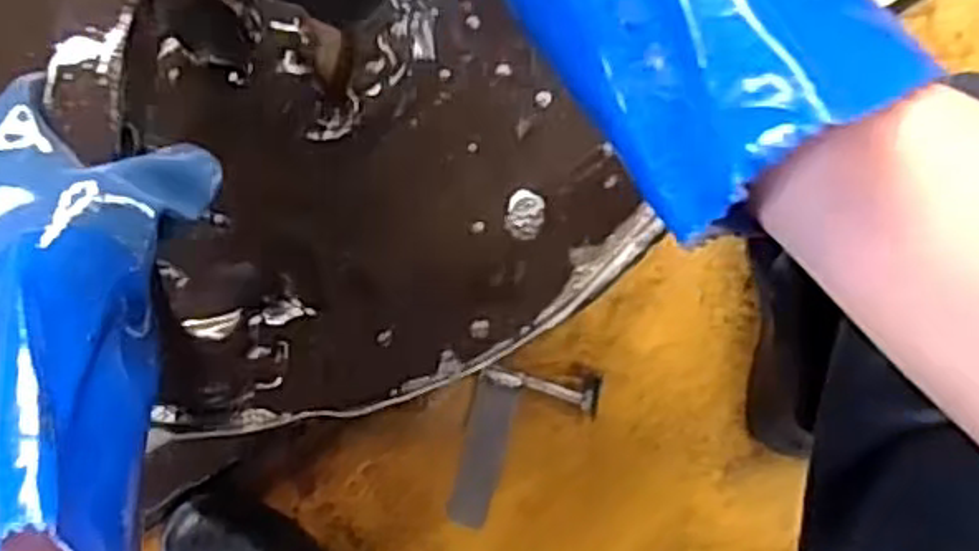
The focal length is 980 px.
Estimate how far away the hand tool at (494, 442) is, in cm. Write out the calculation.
Edge pixels: (447, 520), (598, 373)
Physical size parallel to the image plane: about 17.6 cm
Size in the image = sqrt((598 - 447)^2 + (520 - 373)^2) = 211 px
Depth = focal length * physical size / size in the image = 980 * 17.6 / 211 = 81.7 cm
